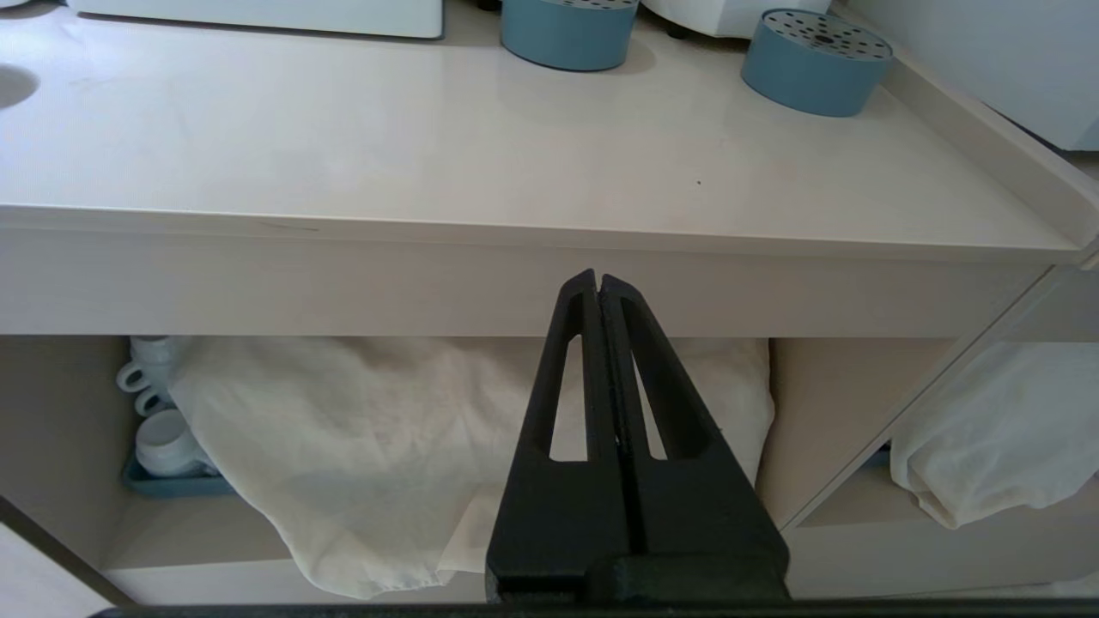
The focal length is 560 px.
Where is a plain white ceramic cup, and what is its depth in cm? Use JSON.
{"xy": [173, 456], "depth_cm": 63.4}
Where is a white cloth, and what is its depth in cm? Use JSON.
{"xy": [993, 453], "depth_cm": 78.2}
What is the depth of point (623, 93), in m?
0.472
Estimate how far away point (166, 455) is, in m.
0.632
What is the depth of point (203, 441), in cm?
59.6
